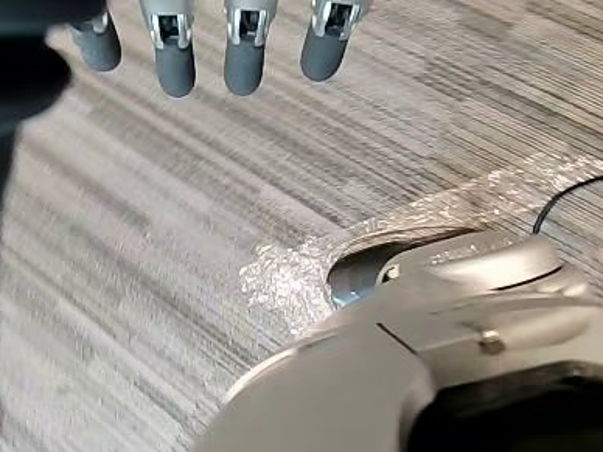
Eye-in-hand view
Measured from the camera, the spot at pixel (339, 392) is 14.4 cm away.
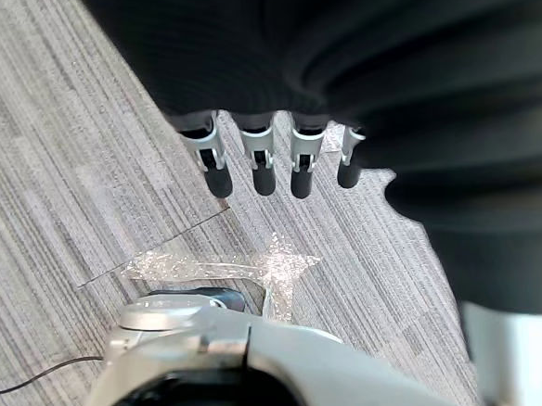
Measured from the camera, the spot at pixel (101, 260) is 54.3 cm away.
